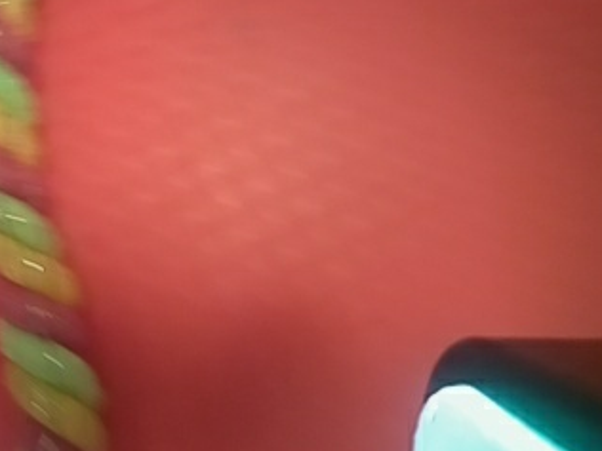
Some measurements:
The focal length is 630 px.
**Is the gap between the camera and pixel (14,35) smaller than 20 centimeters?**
yes

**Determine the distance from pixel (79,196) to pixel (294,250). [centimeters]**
roughly 5.3 centimeters

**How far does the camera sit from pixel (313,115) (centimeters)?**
roughly 15.5 centimeters

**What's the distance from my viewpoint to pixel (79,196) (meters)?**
roughly 0.143 meters

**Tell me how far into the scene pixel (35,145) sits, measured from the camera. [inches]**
roughly 5.5 inches

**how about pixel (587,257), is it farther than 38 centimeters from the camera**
no

